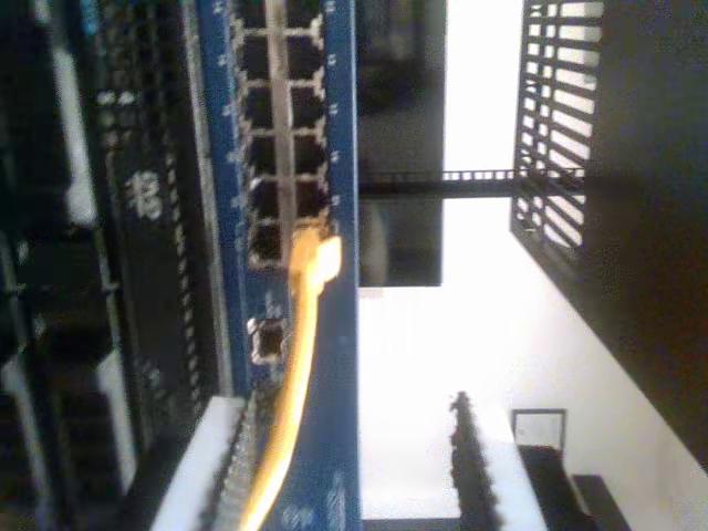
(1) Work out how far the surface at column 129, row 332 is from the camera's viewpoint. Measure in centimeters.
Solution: 21.3
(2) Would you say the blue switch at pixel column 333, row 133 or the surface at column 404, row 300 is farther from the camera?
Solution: surface at column 404, row 300
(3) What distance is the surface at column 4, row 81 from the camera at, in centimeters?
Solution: 17.8
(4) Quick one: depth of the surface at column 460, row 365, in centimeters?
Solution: 368.5
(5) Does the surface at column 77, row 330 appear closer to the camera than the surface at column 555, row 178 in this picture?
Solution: yes
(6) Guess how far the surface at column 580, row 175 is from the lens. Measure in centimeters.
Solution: 45.0
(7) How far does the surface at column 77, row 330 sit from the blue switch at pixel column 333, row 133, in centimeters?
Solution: 10.0
